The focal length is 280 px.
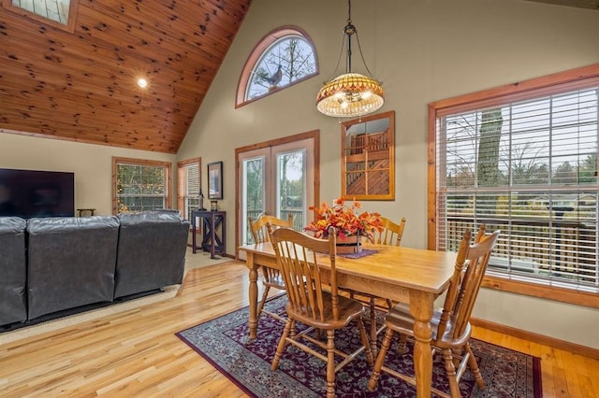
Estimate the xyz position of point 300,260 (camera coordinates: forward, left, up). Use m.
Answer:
(1.84, -0.01, -0.40)

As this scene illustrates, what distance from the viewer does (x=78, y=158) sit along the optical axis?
538 cm

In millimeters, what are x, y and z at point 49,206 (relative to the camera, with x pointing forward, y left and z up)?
(4891, 4372, -139)

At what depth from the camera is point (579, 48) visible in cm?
204

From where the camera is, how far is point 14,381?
5.66 ft

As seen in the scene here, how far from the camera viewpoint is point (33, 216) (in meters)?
4.75

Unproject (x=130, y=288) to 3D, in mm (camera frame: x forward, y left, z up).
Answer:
(2973, 1793, -949)

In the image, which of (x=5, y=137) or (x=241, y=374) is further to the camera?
(x=5, y=137)

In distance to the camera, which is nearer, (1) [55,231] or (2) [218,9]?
(1) [55,231]

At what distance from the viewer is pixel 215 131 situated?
18.0 feet

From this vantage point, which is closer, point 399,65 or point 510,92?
point 510,92

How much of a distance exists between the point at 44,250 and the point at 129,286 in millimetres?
849

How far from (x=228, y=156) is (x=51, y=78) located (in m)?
2.85

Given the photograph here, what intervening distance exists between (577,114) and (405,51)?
1550mm

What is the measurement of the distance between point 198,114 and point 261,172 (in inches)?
96.7

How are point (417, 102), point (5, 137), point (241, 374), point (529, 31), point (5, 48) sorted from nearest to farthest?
point (241, 374)
point (529, 31)
point (417, 102)
point (5, 48)
point (5, 137)

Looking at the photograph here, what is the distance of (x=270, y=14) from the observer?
4359 millimetres

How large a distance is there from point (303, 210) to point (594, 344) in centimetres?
294

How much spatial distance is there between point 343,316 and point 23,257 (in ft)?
8.55

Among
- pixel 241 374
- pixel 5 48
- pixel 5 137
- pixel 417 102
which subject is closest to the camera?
pixel 241 374

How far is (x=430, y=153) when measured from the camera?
2713 mm

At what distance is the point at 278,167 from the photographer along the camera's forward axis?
4.25m

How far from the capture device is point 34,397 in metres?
1.59
